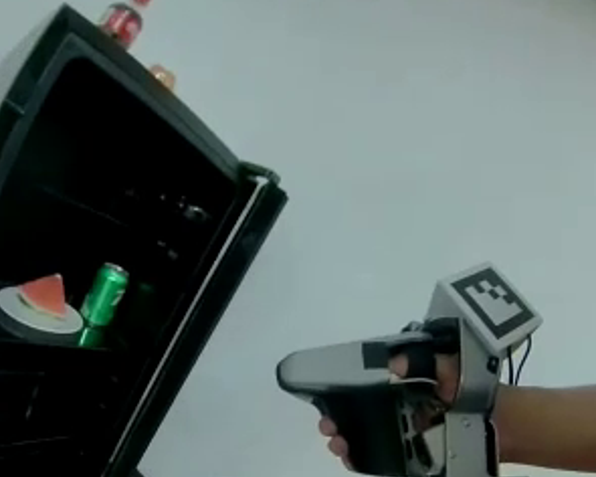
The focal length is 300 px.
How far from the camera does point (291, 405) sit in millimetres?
820

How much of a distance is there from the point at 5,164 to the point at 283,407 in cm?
87.9

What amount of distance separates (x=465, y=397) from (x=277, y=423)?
2.465 feet

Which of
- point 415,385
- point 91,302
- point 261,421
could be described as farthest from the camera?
point 261,421

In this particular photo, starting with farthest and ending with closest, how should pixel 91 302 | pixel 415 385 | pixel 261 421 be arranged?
pixel 261 421, pixel 91 302, pixel 415 385

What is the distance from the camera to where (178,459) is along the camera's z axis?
82.3 cm

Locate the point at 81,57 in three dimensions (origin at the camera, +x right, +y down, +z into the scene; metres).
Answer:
(-0.208, -0.206, 0.265)

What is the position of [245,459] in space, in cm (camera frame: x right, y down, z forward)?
(-14.3, 70.2, 79.6)

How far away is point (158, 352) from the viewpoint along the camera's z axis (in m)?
0.490

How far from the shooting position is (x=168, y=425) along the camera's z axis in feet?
2.798

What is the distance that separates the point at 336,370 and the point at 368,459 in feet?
0.370

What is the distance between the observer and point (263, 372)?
33.55 inches

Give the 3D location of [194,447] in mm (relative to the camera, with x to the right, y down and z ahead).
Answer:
(-331, 704, 827)

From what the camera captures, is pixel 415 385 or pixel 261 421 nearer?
pixel 415 385

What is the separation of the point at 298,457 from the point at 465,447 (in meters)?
0.756

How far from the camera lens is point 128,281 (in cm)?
54.5

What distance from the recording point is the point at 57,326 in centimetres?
39.6

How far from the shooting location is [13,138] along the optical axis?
0.225 meters

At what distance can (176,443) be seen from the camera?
2.745 ft

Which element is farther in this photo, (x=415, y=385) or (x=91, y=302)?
(x=91, y=302)

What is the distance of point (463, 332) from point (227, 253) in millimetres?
383

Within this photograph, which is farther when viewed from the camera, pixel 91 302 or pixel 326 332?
pixel 326 332

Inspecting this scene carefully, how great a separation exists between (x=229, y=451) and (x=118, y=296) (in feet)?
2.195
